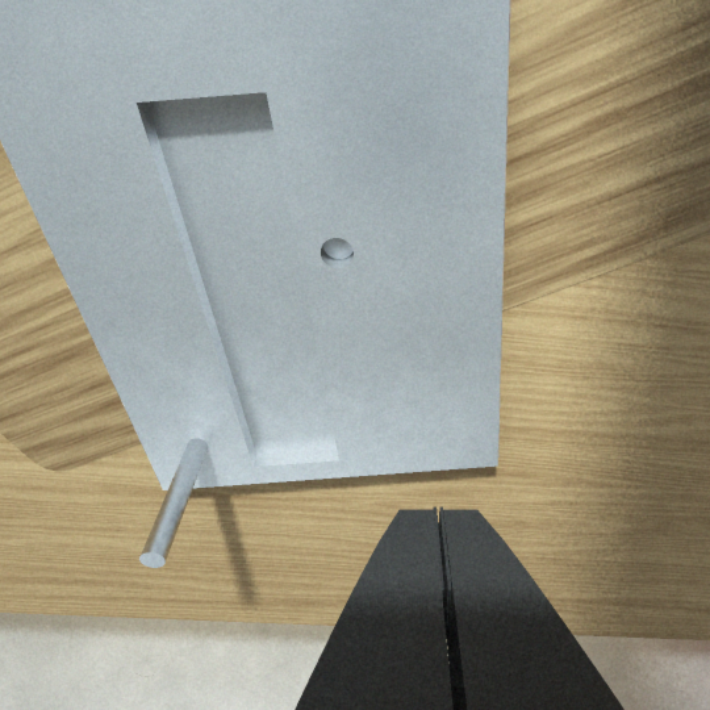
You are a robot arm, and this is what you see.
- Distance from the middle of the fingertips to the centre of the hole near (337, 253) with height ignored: 32 millimetres
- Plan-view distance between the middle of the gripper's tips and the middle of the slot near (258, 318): 63 millimetres
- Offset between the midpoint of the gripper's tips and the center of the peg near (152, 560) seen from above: 127 millimetres
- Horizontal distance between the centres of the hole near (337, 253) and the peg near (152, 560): 116 millimetres
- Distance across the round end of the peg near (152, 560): 9 millimetres
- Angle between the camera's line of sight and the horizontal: 55°
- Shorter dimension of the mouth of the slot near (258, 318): 40 millimetres
